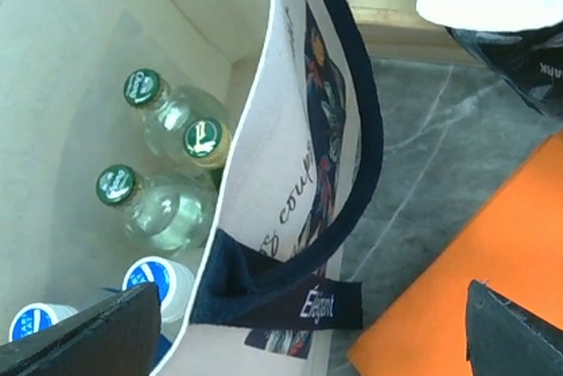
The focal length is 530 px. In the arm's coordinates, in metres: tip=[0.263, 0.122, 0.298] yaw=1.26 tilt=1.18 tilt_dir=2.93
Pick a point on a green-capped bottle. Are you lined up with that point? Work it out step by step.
Green-capped bottle: at (200, 143)
Spot straight below the gripper: (411, 352)
Offset right in the picture ≈ -0.095 m
Offset up in the picture ≈ 0.105 m
Picture right, in the arm's axes = (cos(yaw), sin(yaw)) = (cos(1.26), sin(1.26)) = (0.306, 0.952)
Picture up, in the arm's axes = (-sin(yaw), cos(yaw)) = (-0.952, 0.306)
Move = offset right × picture right + offset up × picture up = -0.095 × (0.306, 0.952) + 0.105 × (-0.952, 0.306) = (-0.129, -0.058) m
Goal = tip + move = (0.263, 0.122) + (-0.129, -0.058) = (0.134, 0.064) m
Length of the move = √((-0.129)² + (-0.058)²) = 0.141 m
Lined up (within 0.02 m)? 0.141 ≥ 0.02, so no
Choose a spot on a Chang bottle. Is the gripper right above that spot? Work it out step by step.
Chang bottle: at (166, 210)
Spot straight below the gripper: (411, 352)
Offset right in the picture ≈ -0.148 m
Offset up in the picture ≈ 0.088 m
Picture right, in the arm's axes = (cos(yaw), sin(yaw)) = (cos(1.26), sin(1.26)) = (0.306, 0.952)
Picture up, in the arm's axes = (-sin(yaw), cos(yaw)) = (-0.952, 0.306)
Move = offset right × picture right + offset up × picture up = -0.148 × (0.306, 0.952) + 0.088 × (-0.952, 0.306) = (-0.129, -0.114) m
Goal = tip + move = (0.263, 0.122) + (-0.129, -0.114) = (0.134, 0.008) m
Length of the move = √((-0.129)² + (-0.114)²) = 0.172 m
Lined up (within 0.02 m)? 0.172 ≥ 0.02, so no
